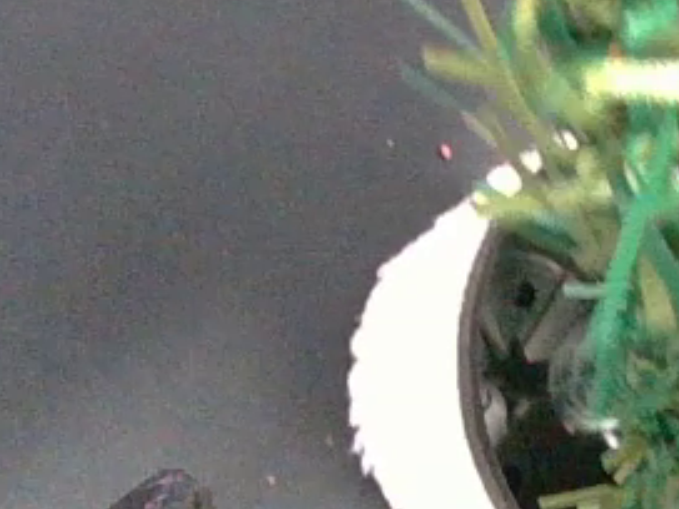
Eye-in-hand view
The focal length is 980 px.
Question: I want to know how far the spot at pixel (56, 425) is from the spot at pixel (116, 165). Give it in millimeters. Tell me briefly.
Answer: About 58 millimetres, straight-line.

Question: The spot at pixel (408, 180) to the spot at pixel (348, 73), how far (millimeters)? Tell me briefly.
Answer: About 32 millimetres.

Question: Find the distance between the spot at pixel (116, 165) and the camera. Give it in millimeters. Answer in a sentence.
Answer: That's 229 millimetres.

